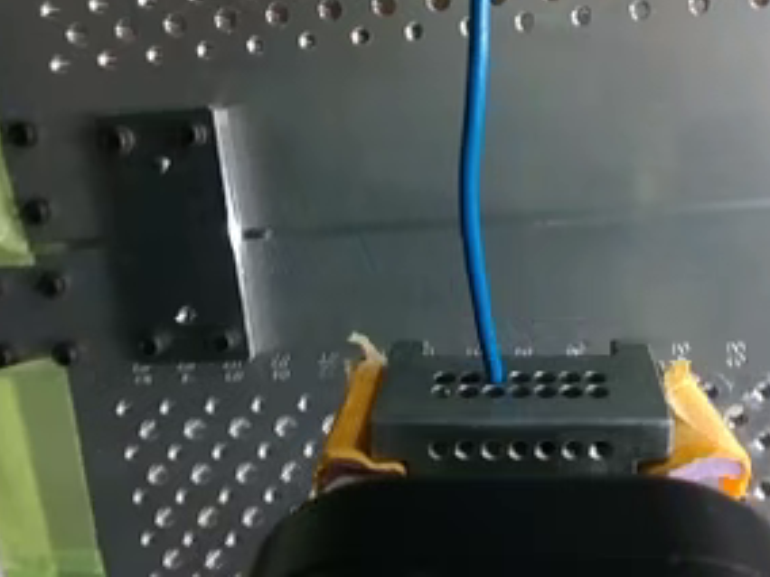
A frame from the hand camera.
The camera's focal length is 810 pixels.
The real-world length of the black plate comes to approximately 9.7 cm.
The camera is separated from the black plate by 32.1 cm.
